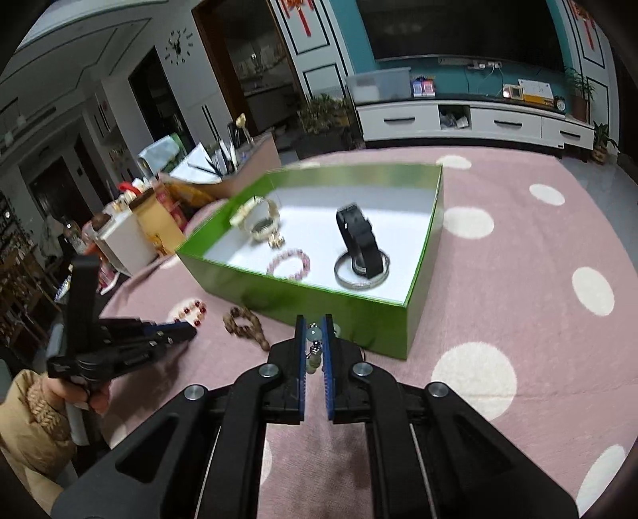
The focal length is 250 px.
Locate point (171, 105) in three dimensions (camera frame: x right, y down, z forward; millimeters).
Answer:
(-2497, -2666, 3095)

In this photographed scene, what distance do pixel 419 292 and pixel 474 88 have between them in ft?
6.947

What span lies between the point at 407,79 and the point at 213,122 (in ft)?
7.139

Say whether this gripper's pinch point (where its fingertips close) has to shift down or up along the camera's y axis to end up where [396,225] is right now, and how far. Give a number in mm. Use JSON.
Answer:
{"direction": "up", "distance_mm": 79}

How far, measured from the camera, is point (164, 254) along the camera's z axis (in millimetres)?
431

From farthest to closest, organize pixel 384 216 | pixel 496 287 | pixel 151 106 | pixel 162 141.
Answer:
pixel 151 106
pixel 162 141
pixel 384 216
pixel 496 287

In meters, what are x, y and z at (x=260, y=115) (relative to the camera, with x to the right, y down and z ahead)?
(-0.732, -1.929, 2.830)

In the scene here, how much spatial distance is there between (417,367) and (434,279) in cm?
9.4

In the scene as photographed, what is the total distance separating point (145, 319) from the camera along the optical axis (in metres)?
0.307

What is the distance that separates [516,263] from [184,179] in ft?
1.881

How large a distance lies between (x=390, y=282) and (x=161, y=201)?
49.7 cm

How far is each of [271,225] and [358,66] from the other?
1.971 metres

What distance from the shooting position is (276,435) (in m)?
0.153

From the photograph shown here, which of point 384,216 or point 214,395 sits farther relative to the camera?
point 384,216

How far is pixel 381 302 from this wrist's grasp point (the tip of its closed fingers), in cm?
3.9

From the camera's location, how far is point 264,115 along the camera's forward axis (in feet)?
9.493

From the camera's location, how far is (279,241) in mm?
333

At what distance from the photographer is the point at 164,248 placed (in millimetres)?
423

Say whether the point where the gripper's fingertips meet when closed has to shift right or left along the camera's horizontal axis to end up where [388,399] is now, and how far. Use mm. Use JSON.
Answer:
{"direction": "right", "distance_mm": 20}

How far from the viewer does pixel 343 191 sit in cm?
33.9

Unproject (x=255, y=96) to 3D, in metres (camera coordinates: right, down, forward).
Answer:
(-0.793, -2.150, 2.651)

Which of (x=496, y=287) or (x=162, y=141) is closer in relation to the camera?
(x=496, y=287)

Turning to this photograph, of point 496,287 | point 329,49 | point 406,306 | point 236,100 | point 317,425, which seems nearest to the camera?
point 406,306

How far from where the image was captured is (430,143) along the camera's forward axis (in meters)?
1.539

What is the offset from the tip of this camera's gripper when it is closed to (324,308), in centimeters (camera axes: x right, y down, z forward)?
(0.5, -0.2, 4.4)

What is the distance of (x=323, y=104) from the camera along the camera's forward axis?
168.9cm

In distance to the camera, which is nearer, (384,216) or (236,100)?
(384,216)
